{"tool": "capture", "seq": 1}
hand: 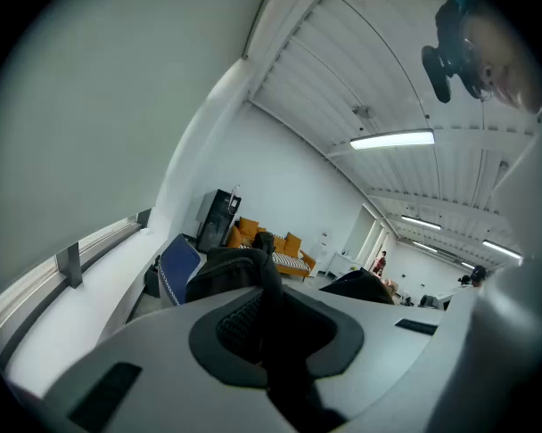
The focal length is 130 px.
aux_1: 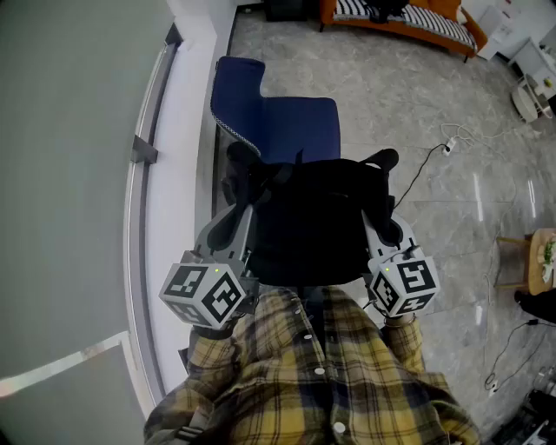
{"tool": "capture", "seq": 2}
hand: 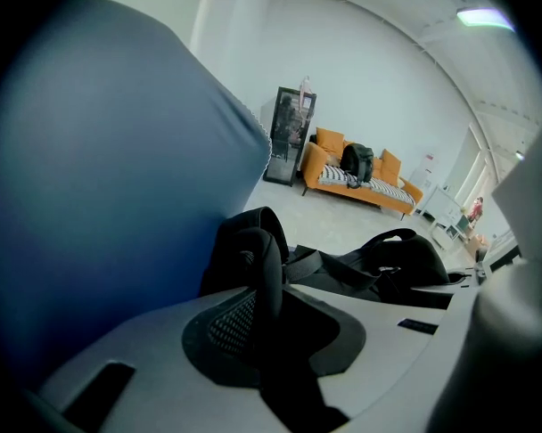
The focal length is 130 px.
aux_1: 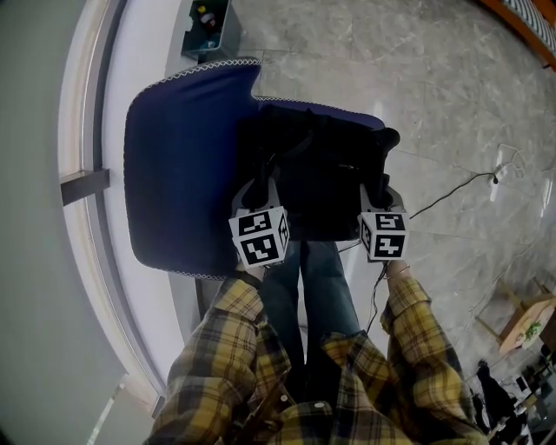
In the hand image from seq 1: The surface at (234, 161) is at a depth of 2.13 metres.
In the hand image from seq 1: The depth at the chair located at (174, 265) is 0.47 metres.
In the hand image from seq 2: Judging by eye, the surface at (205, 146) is 0.14 metres from the camera.
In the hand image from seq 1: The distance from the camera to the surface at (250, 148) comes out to 2.17 metres.
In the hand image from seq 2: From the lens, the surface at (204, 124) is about 0.13 metres away.
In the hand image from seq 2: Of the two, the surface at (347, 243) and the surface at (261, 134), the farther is the surface at (347, 243).
